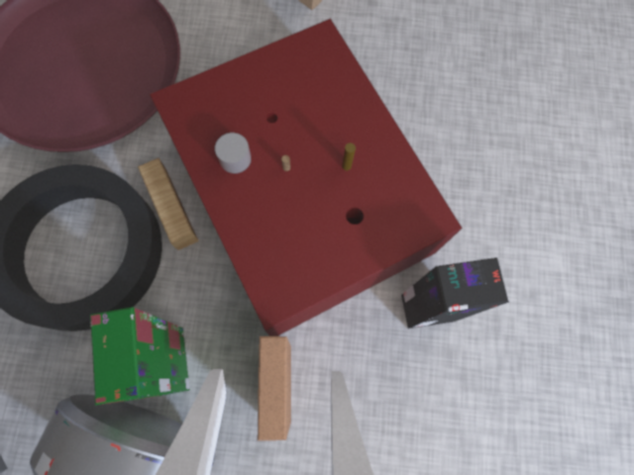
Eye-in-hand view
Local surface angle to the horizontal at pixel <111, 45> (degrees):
0°
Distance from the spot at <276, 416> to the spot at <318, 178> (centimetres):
13 cm
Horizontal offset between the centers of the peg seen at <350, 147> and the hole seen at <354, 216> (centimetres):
3 cm
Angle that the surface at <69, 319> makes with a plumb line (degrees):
90°
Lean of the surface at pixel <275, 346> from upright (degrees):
90°
